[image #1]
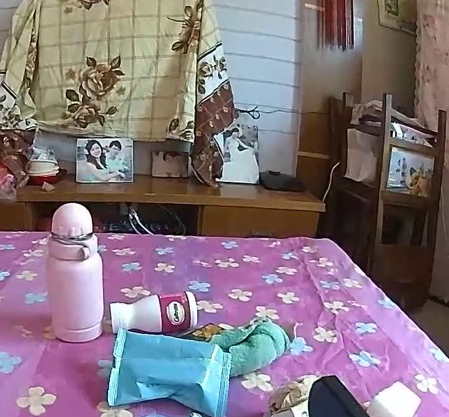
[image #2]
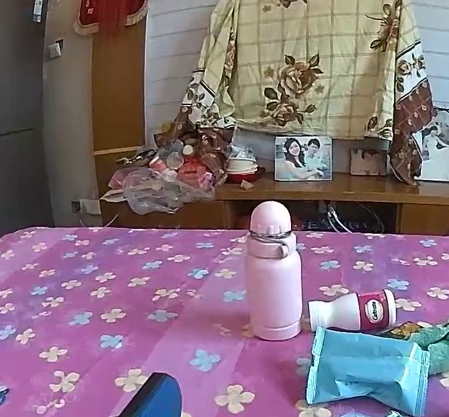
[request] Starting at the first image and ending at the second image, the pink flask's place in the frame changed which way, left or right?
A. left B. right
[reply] B. right
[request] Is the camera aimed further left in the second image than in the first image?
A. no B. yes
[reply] B. yes
